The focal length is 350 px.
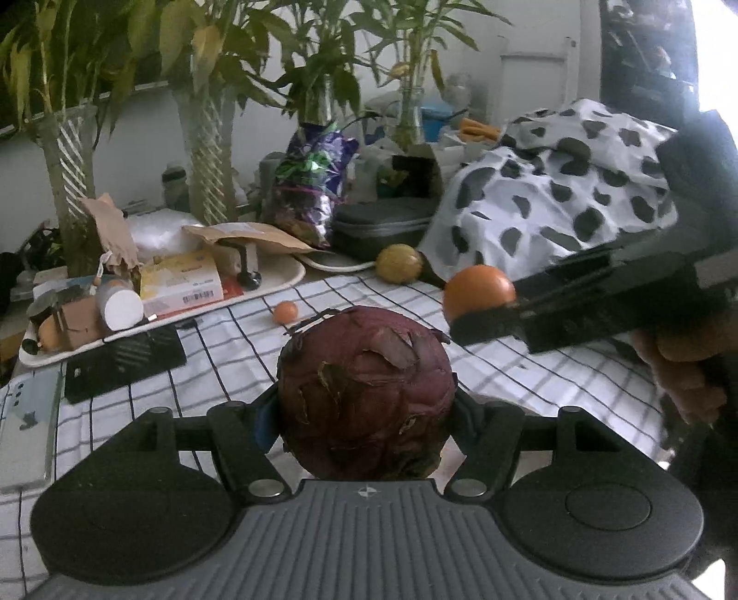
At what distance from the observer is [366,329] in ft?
0.370

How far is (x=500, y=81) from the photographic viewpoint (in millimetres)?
1056

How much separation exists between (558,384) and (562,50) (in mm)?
1205

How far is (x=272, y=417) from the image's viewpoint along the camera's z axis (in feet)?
0.373

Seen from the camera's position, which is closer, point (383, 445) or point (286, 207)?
point (383, 445)

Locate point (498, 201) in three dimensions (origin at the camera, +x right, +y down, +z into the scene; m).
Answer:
(0.210, -0.168, 0.498)

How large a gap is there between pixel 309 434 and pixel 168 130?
1027 mm

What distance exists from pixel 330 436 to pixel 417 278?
408 mm

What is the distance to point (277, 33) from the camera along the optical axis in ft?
1.230

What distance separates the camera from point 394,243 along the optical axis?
1.610ft

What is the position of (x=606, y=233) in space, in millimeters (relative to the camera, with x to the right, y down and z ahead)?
(399, -122, 458)

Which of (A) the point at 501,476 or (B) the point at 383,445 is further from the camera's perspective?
(B) the point at 383,445

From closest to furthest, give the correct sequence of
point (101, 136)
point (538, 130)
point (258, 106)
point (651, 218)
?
point (651, 218)
point (538, 130)
point (101, 136)
point (258, 106)

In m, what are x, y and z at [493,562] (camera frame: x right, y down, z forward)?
(0.020, 0.039, 0.039)

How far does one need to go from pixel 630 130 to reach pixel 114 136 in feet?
4.215

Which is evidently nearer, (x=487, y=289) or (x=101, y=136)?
(x=487, y=289)

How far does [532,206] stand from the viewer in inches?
19.51

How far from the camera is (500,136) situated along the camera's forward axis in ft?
2.154

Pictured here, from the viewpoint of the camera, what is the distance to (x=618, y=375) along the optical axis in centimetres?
30.8

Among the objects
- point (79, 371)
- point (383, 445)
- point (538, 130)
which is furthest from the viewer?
point (538, 130)

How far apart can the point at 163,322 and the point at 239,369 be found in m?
0.123

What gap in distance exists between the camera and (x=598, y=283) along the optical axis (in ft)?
0.419

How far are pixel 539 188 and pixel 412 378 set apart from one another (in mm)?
528
